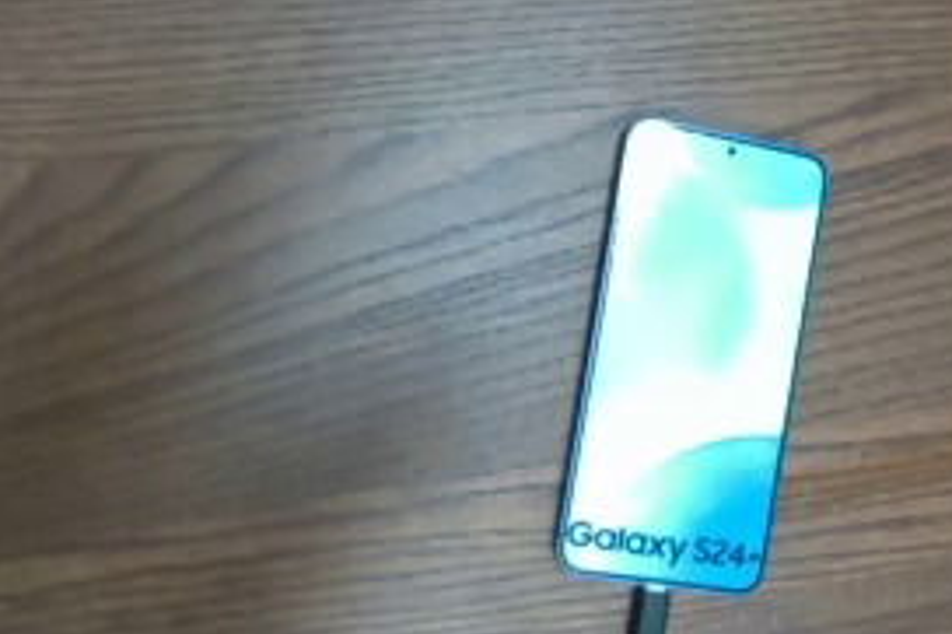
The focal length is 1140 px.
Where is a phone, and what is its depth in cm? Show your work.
Pixel: (719, 194)
Edge pixels: (656, 583), (731, 133)
Apparent size = √((731 - 656)² + (583 - 133)²) = 456 px
True size ≈ 15.8 cm
Distance = focal length × true size / apparent size = 1140 × 15.8 / 456 = 39.5 cm
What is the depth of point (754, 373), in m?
0.401
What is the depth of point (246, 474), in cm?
37.4
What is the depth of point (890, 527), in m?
0.422
